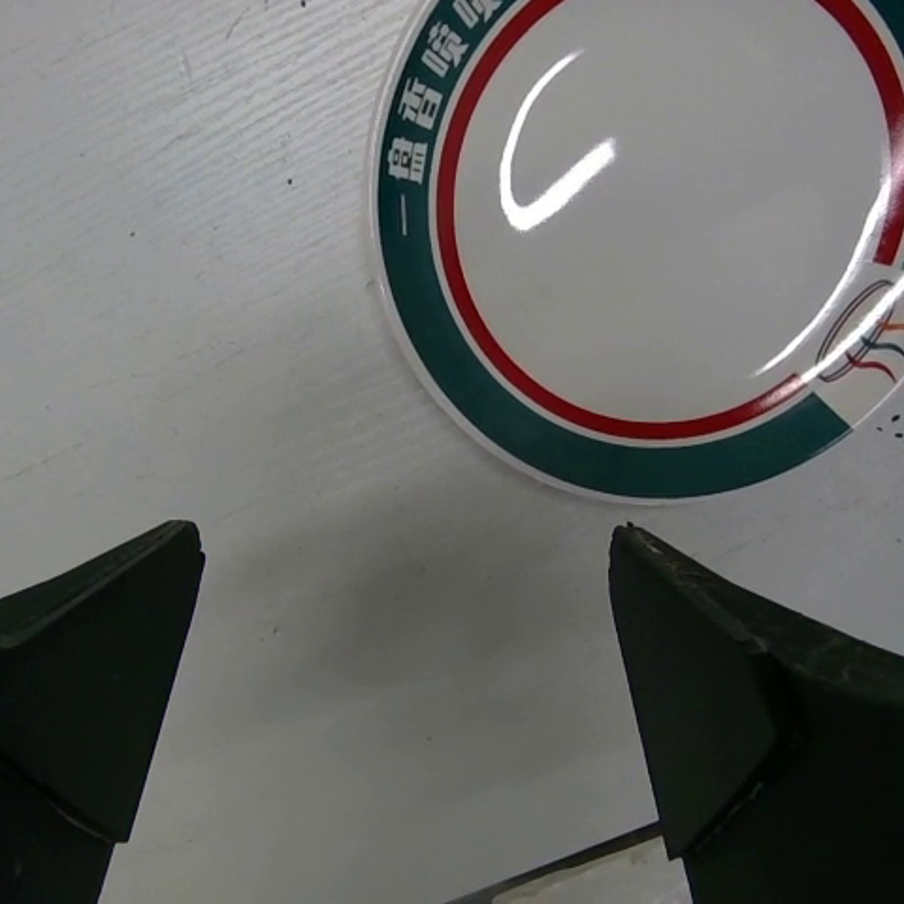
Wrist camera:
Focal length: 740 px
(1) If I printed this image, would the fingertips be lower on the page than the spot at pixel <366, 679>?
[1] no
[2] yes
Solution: 1
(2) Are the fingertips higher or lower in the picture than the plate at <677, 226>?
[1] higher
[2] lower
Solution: 2
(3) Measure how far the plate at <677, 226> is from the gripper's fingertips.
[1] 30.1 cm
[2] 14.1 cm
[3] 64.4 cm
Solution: 2
